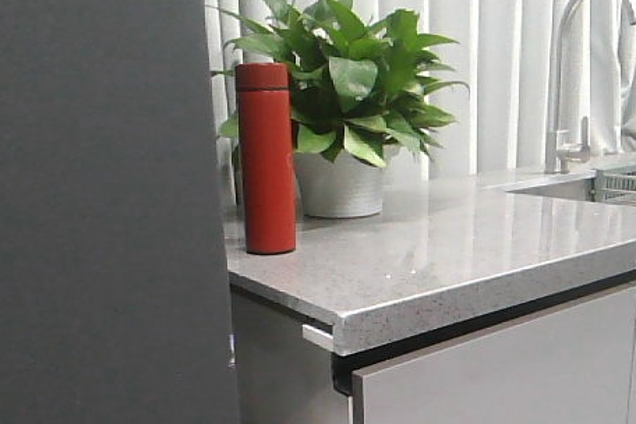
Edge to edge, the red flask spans 67 mm.
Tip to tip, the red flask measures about 242 mm.
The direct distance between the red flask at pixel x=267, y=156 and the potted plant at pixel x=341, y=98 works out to 195 mm.
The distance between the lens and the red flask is 875 mm.
